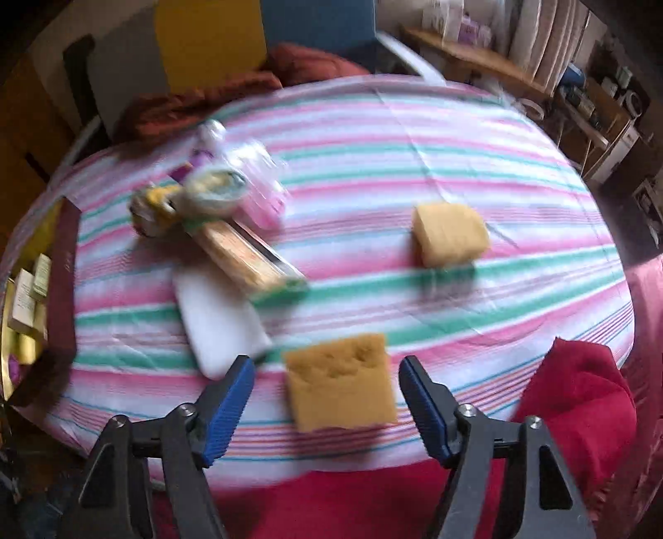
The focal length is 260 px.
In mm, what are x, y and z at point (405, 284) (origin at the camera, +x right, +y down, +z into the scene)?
(68, -4, 209)

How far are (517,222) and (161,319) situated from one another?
399 mm

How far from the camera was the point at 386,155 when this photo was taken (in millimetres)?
271

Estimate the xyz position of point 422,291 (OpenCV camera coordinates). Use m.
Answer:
(0.082, 0.001, 0.207)

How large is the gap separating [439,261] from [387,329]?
0.070 m

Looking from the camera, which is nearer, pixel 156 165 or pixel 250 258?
pixel 250 258

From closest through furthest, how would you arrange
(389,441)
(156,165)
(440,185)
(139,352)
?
1. (389,441)
2. (139,352)
3. (440,185)
4. (156,165)

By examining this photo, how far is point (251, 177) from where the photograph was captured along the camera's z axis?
0.221 metres

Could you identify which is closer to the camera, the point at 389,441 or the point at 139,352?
the point at 389,441

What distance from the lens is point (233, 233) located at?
0.200m

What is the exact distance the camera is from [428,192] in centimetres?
24.9

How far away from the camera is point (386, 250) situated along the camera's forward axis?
0.223 m

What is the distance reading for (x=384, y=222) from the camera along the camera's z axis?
0.235m

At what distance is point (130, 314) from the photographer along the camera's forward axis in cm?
20.3

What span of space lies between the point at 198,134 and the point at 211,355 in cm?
28.9

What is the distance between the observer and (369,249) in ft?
0.734

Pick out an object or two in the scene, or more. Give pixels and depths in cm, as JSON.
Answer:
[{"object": "bottles", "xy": [263, 191], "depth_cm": 21.6}]

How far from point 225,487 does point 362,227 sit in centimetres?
26.0
